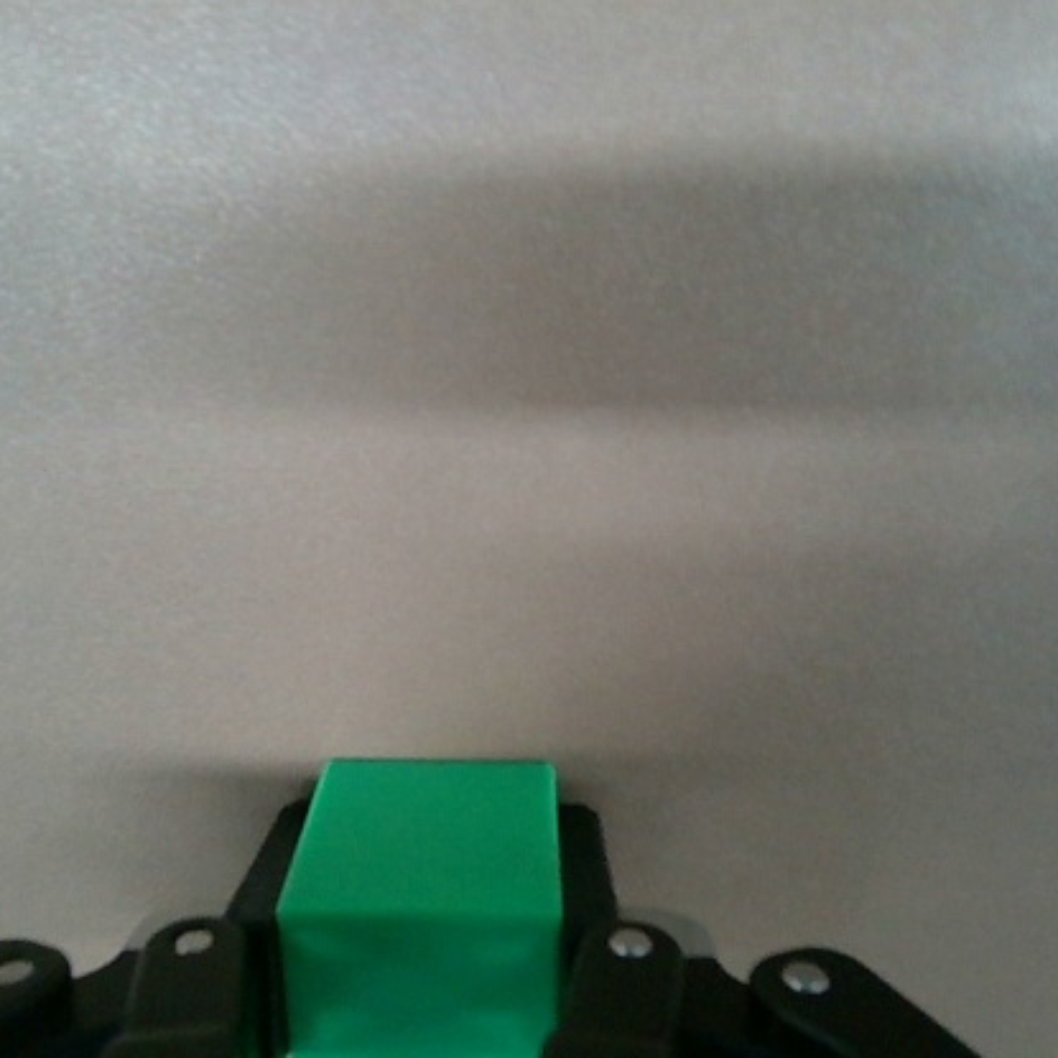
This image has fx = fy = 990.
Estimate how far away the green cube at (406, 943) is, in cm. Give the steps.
Physical span ≈ 3.3 cm
Opposite edges: (279, 943), (559, 943)
Span in pixels = 559 − 279 = 280 px
Depth = focal length × physical span ÷ span in pixels = 990 × 3.3 ÷ 280 = 11.7 cm
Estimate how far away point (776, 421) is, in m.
0.127
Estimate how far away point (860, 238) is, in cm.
12.1
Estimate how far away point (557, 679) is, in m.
0.138
